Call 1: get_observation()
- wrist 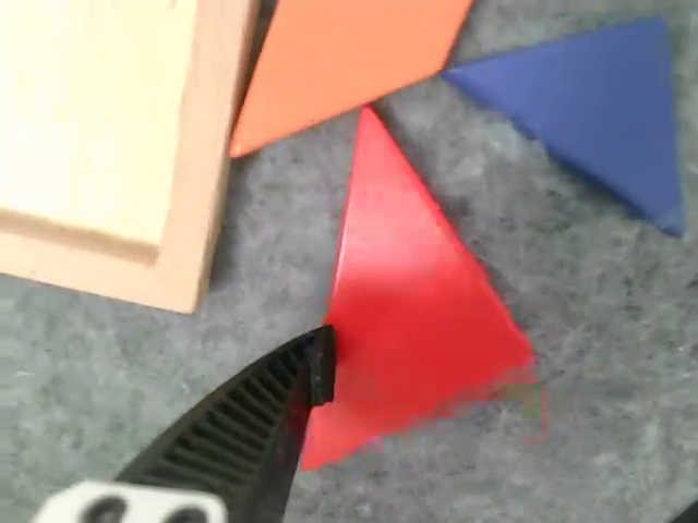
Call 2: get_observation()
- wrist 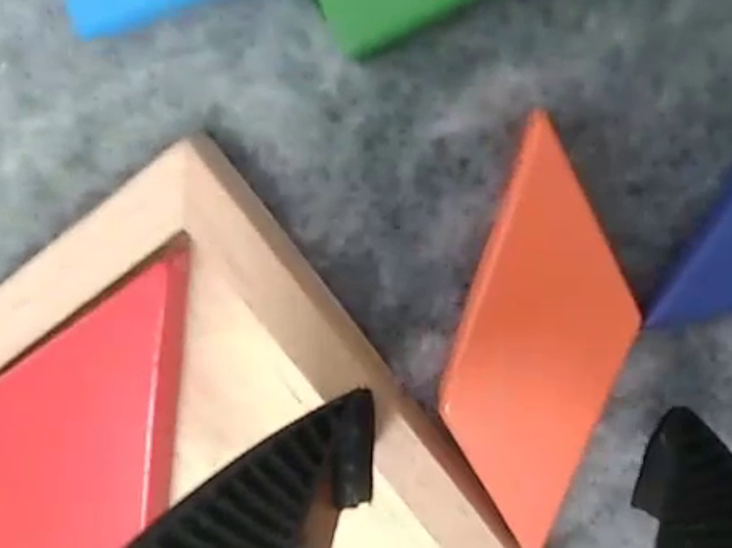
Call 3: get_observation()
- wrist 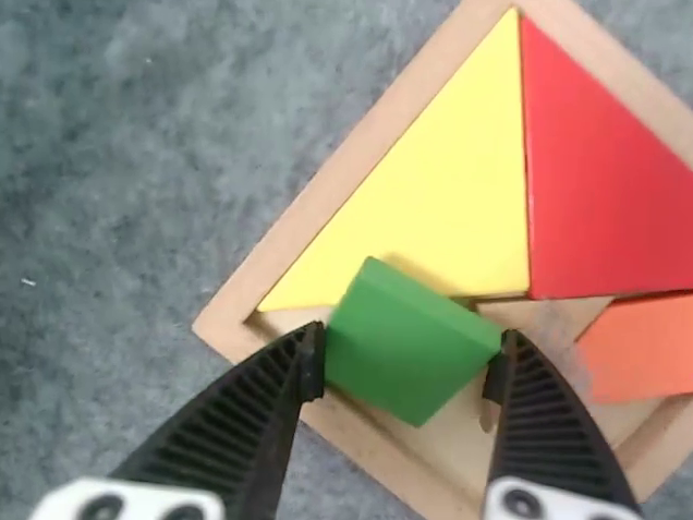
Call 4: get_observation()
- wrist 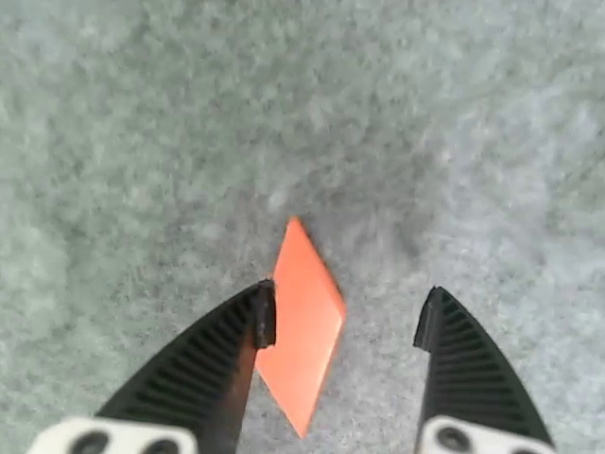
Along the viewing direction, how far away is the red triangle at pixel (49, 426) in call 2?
12.9 cm
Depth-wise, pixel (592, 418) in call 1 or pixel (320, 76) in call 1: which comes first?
pixel (320, 76) in call 1
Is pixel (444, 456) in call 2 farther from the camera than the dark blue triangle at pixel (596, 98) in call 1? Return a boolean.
true
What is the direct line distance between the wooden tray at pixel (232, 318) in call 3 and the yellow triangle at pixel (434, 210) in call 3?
5.5 cm
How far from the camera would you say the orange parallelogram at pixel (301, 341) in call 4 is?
14.0 cm
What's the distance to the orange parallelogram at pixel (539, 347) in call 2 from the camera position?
10.9 cm
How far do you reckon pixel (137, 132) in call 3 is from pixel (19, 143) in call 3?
2.9 cm
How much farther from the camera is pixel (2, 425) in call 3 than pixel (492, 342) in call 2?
2.1 cm
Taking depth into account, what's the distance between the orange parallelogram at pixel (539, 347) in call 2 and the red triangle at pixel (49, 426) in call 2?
8.4 cm
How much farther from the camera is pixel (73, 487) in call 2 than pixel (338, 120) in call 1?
2.5 cm
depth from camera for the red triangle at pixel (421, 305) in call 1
11.6 cm
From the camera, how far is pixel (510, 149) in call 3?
11.5 cm
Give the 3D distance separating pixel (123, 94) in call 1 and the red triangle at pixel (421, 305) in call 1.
7.9 cm
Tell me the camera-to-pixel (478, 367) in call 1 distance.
12.1 cm
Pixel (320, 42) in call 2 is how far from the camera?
10.9 cm
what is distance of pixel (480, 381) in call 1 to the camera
12.3 cm
